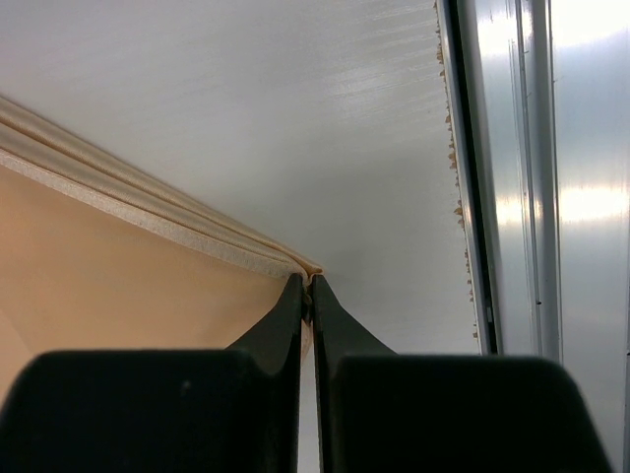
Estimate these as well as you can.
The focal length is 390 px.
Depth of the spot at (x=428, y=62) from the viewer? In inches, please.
4.3 in
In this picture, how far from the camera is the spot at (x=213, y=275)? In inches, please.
5.9 in
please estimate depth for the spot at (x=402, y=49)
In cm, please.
11.0 cm
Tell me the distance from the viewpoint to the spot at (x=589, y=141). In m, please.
0.110 m
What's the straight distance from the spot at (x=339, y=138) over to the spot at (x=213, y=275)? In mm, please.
71 mm
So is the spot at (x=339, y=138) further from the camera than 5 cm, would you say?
Yes
